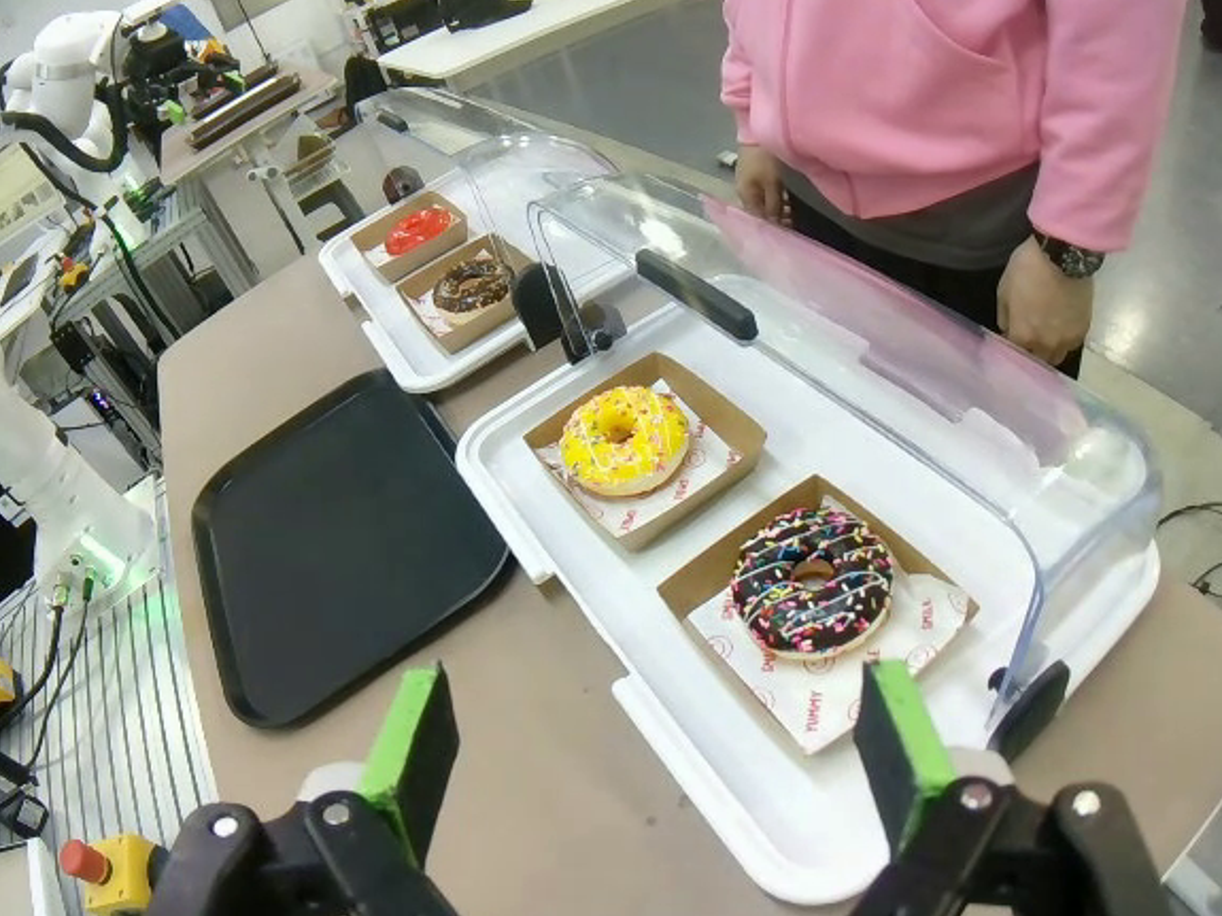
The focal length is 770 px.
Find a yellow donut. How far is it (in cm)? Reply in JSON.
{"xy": [628, 436], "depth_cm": 56.3}
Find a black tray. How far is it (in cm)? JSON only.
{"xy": [343, 538], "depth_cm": 61.1}
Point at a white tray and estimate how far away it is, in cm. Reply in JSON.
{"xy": [798, 819], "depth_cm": 35.9}
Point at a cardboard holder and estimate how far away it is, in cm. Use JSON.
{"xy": [744, 436], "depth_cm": 53.7}
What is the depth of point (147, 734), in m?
0.69
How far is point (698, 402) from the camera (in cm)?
57.4
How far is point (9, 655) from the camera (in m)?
0.83
